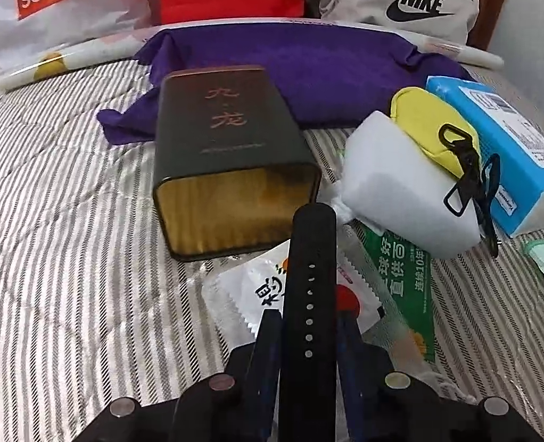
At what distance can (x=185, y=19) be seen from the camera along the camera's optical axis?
0.43 metres

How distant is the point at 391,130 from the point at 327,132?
12.9cm

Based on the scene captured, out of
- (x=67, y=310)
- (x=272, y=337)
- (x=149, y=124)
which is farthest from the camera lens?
(x=149, y=124)

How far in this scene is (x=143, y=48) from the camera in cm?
34.2

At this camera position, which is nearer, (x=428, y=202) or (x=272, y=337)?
(x=272, y=337)

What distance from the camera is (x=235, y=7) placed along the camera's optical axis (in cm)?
42.6

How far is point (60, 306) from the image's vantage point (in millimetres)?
158

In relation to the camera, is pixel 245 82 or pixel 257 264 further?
pixel 245 82

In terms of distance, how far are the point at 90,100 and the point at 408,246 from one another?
1.137ft

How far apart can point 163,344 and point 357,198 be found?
0.12 m

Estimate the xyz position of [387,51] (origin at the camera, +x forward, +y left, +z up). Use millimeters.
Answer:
(413, -163, 251)

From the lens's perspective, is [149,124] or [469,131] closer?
[469,131]

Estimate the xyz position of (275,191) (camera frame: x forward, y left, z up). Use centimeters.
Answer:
(15.9, -0.2, 1.4)

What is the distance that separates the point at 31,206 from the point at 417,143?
27.2 centimetres

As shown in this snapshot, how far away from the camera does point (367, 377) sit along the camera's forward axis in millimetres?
78

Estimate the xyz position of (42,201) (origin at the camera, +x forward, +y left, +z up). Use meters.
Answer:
(0.210, 0.181, 0.017)

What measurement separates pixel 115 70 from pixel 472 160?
0.41 m

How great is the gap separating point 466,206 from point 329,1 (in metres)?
0.48

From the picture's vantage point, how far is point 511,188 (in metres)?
0.19

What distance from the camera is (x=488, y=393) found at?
0.13m

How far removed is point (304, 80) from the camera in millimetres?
334

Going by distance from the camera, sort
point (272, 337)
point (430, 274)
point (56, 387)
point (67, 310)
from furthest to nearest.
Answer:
point (430, 274)
point (67, 310)
point (56, 387)
point (272, 337)

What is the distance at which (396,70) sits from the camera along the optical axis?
1.285 feet
